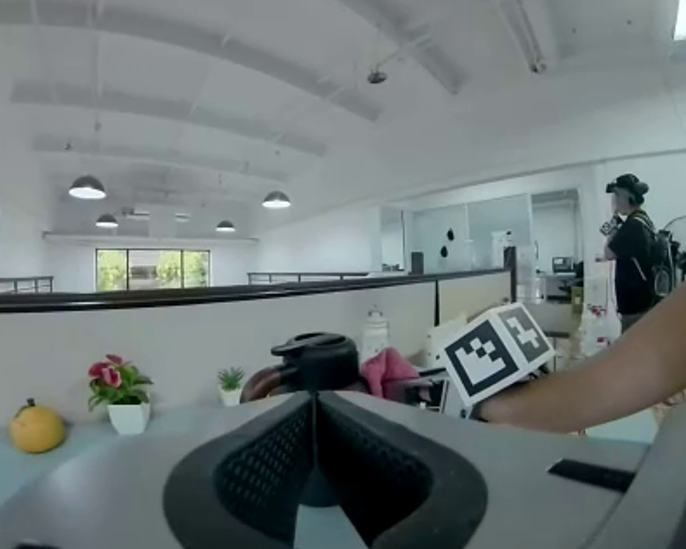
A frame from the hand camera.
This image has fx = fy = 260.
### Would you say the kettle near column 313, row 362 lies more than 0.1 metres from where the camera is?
yes

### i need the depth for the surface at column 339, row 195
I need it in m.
5.01 metres

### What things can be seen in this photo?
There are potted plants, a round yellow-orange object, a black jug, a pink cloth, a cube with black and white markers, hanging lamps, a person's arm and a person standing in the background.

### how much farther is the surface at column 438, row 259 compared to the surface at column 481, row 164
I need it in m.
2.11 metres

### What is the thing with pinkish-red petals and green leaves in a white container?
It is a potted flower plant.

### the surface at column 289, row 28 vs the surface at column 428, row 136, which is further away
the surface at column 428, row 136

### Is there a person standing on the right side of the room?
Yes, there is.

